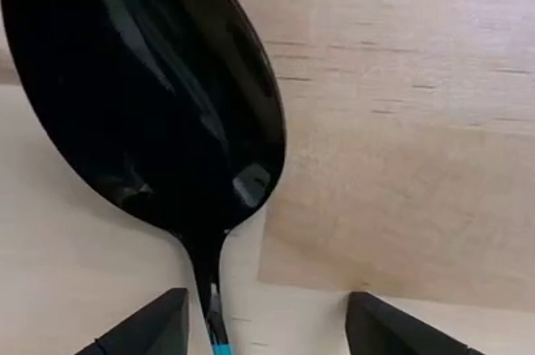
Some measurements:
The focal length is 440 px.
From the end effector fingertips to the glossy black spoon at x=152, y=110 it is fifty-six millimetres.
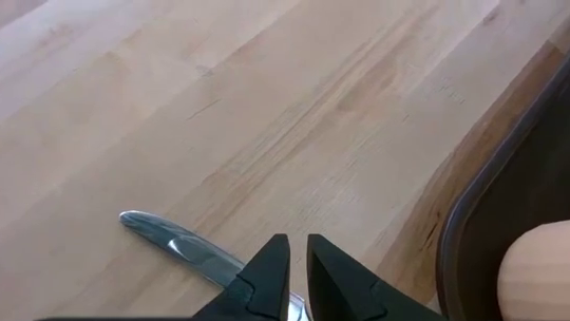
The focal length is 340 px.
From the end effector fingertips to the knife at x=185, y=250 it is eighty millimetres.
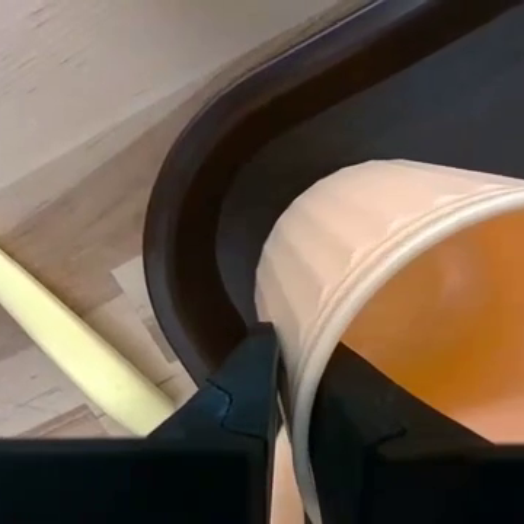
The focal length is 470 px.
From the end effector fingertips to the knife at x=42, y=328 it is one hundred eight millimetres.
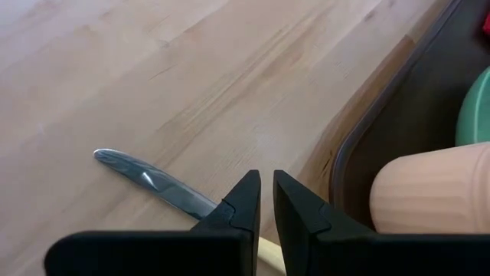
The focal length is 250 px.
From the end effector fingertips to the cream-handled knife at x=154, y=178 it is ninety millimetres.
